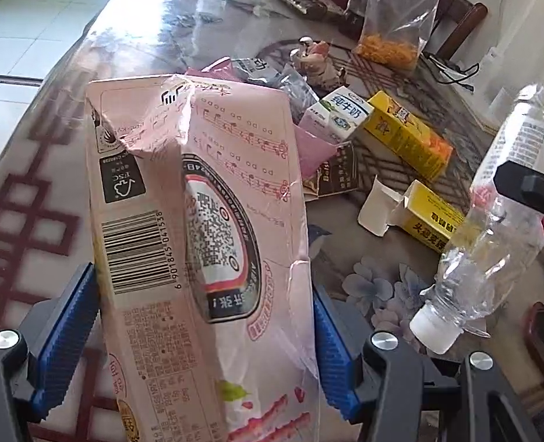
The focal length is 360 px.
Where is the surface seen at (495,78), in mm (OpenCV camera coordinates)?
(561, -309, 691)

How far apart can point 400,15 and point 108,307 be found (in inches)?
28.56

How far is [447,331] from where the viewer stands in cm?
19.5

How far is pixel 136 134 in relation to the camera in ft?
0.33

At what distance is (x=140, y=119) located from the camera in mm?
103

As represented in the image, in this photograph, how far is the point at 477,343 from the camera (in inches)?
12.29

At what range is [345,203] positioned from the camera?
13.97 inches

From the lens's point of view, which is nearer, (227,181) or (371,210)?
(227,181)

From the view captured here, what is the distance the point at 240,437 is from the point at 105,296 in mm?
54

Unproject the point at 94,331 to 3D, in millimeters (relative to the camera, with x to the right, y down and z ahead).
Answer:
(-109, 74, 201)

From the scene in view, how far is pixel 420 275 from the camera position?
1.105 ft

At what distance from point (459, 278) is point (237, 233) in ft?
0.53

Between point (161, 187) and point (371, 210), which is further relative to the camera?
point (371, 210)

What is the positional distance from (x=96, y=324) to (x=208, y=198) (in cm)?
16.4

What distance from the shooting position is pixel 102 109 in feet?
0.33

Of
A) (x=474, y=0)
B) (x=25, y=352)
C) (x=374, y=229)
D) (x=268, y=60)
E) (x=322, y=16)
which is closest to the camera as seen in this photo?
(x=25, y=352)

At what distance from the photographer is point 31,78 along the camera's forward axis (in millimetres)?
1273

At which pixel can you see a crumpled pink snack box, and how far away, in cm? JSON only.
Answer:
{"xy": [196, 243], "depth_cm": 8.7}

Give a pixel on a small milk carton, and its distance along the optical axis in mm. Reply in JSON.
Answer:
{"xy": [342, 118], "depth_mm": 373}
